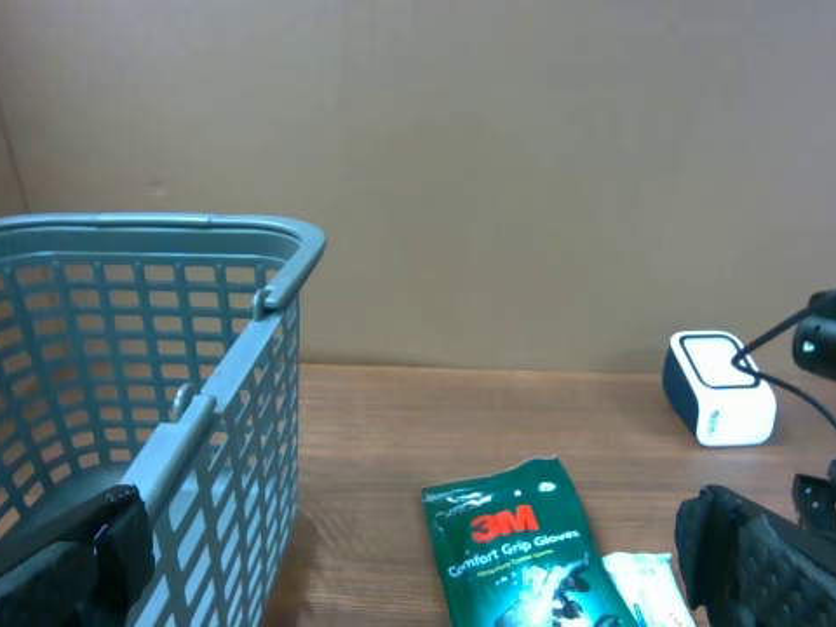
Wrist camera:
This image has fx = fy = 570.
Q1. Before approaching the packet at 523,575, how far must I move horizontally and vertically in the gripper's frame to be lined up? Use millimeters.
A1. Move the gripper 78 mm right and 302 mm down.

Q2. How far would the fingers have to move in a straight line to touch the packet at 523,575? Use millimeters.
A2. I'd put it at 390 mm.

